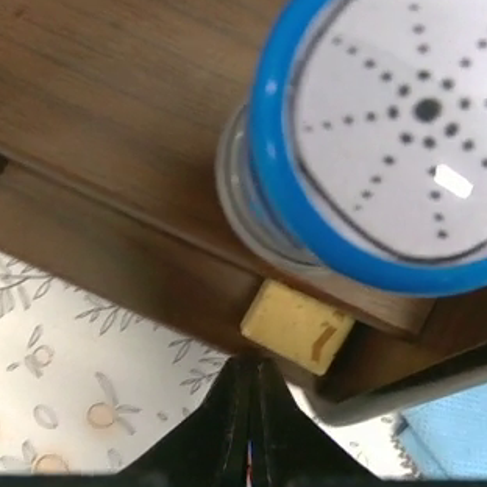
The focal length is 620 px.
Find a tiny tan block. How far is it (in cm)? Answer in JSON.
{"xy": [284, 320], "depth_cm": 13.9}
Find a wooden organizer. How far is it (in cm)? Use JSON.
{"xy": [66, 52], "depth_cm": 10.3}
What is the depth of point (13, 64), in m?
0.102
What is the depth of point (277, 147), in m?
0.045
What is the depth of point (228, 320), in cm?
15.1
